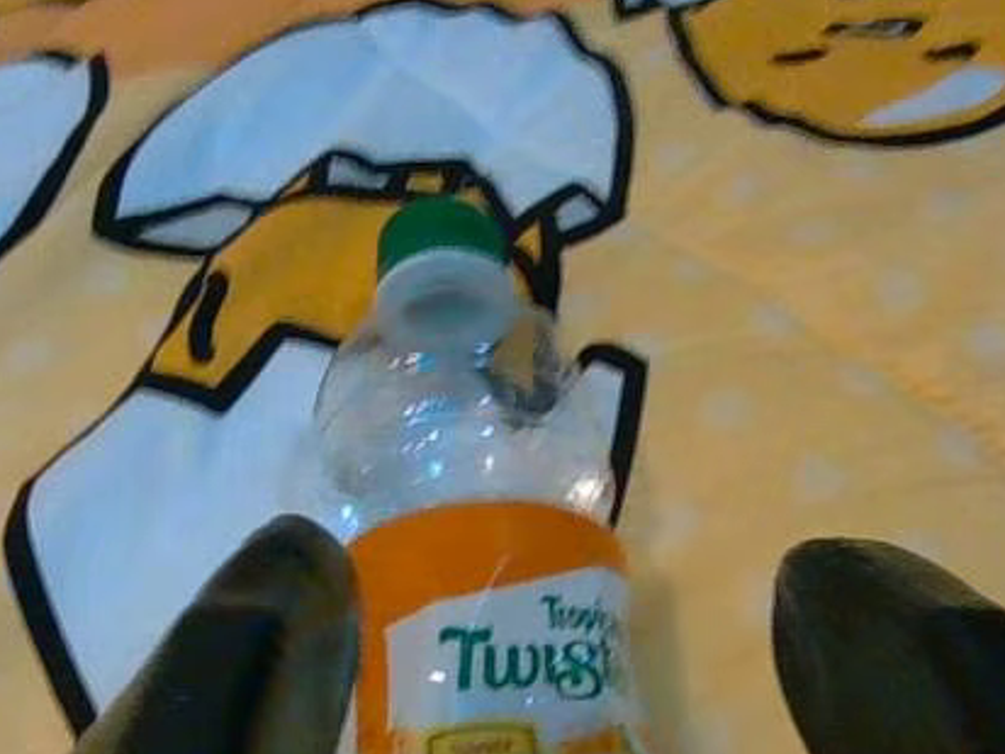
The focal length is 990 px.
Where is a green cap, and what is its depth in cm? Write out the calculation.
Location: (431, 222)
Endpoints: (381, 239), (497, 225)
Size in the image = sqrt((497 - 381)**2 + (239 - 225)**2) = 117 px
Real size ~ 2.7 cm
Distance from the camera = focal length * real size / size in the image = 990 * 2.7 / 117 = 22.8 cm
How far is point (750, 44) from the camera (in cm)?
27.6
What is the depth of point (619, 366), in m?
0.207
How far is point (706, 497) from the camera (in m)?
0.187
